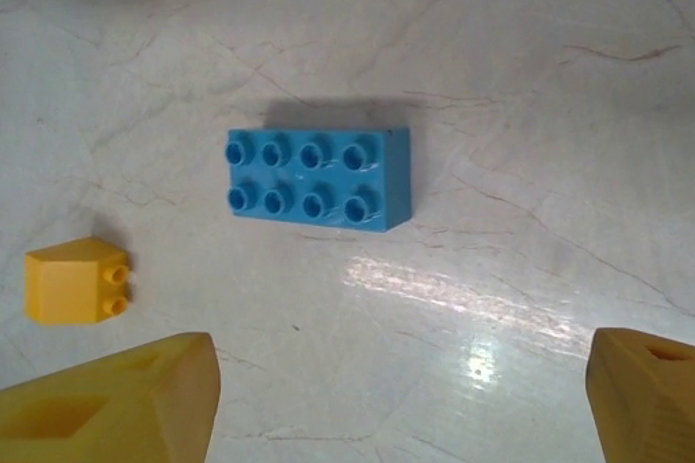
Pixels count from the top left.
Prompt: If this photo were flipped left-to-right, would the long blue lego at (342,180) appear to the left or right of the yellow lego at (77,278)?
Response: left

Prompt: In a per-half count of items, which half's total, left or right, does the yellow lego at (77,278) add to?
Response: left

